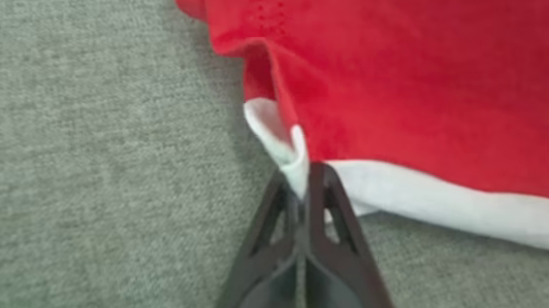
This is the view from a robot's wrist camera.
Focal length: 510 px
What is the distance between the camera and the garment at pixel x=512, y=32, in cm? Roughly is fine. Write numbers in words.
eleven centimetres
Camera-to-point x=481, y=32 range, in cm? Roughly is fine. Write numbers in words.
eleven centimetres
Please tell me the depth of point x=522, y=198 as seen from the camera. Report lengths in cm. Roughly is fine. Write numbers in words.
eleven centimetres
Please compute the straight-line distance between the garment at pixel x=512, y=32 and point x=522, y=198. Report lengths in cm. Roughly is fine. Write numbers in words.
four centimetres
